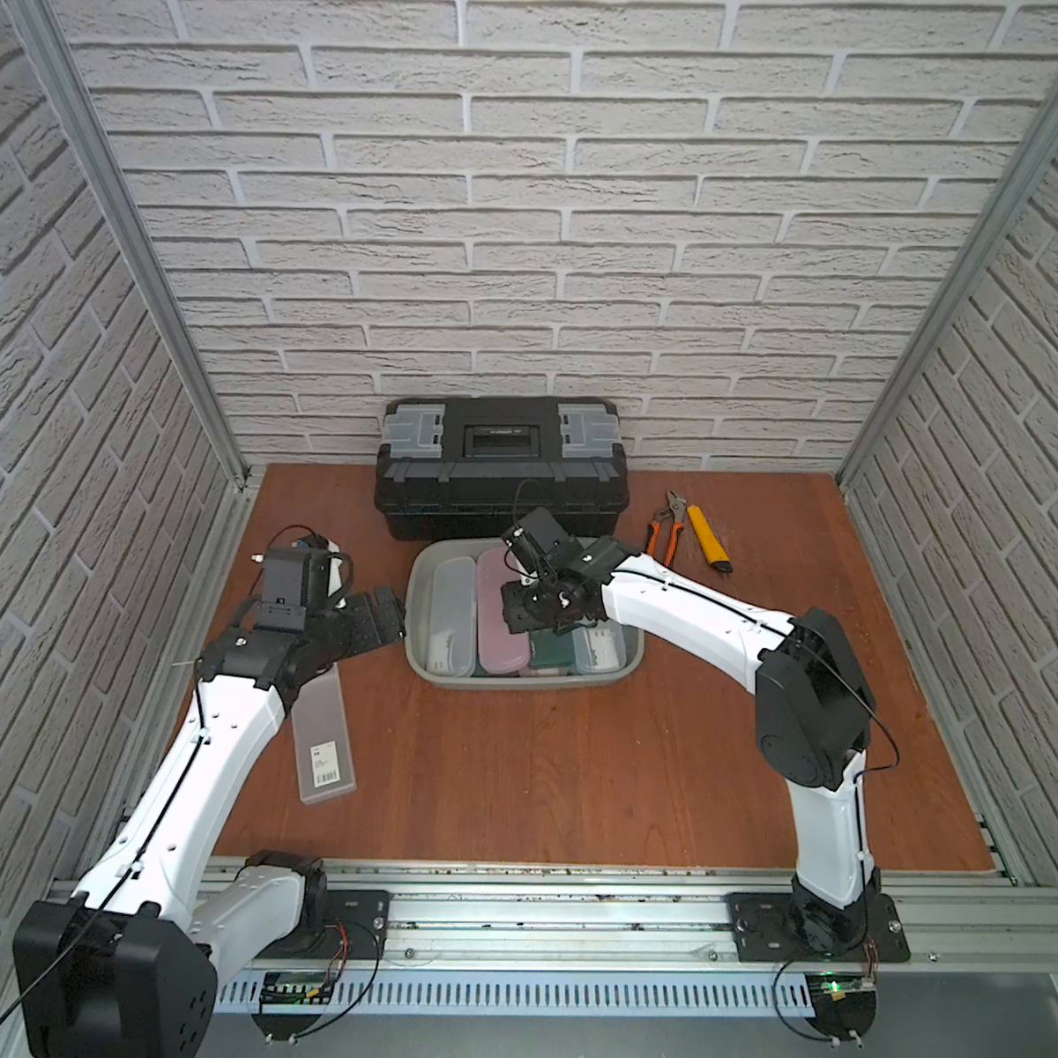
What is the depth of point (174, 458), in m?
1.046
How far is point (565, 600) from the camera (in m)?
0.667
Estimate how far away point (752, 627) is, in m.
0.550
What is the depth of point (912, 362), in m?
1.043
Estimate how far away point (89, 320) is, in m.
0.833
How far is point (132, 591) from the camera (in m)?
0.932
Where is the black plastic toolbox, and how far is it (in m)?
(514, 465), 0.998 m
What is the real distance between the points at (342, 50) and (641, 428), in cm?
73.4
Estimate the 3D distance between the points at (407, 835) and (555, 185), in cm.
88.6
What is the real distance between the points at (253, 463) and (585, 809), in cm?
89.2
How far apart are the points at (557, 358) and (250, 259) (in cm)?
49.6
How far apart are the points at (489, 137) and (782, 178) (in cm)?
39.4
